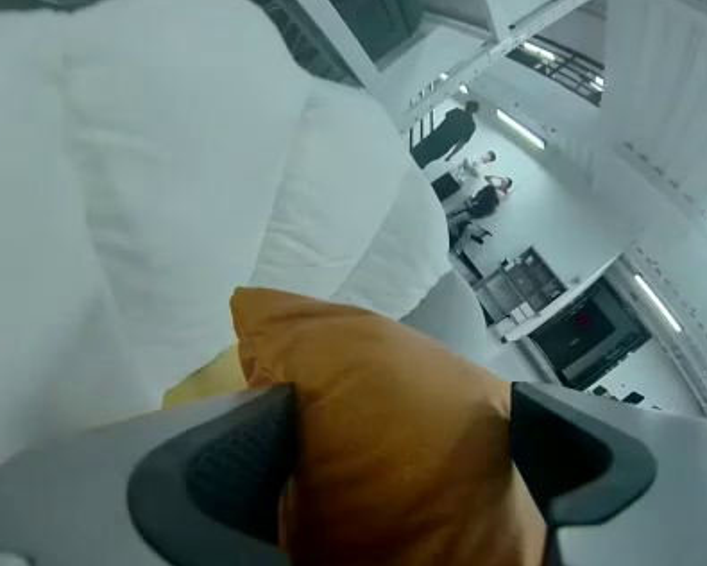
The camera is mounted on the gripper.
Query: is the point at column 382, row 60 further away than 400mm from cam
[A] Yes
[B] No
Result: A
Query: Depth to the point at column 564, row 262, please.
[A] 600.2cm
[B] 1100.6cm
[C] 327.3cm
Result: C
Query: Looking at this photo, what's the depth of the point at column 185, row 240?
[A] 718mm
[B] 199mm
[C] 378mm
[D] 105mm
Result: B
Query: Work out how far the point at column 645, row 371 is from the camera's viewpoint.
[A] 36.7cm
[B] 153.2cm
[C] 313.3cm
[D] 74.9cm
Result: C
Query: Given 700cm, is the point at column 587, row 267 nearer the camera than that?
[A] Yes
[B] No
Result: A
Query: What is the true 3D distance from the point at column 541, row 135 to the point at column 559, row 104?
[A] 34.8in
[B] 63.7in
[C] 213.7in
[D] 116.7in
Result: A
